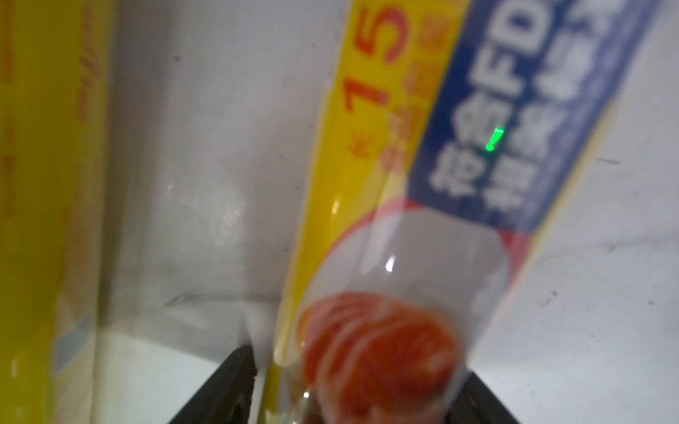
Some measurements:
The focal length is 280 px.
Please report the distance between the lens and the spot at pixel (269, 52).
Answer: 0.060 m
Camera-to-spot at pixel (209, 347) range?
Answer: 0.096 m
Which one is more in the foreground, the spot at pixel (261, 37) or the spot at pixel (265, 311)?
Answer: the spot at pixel (261, 37)
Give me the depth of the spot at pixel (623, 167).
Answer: 0.067 m
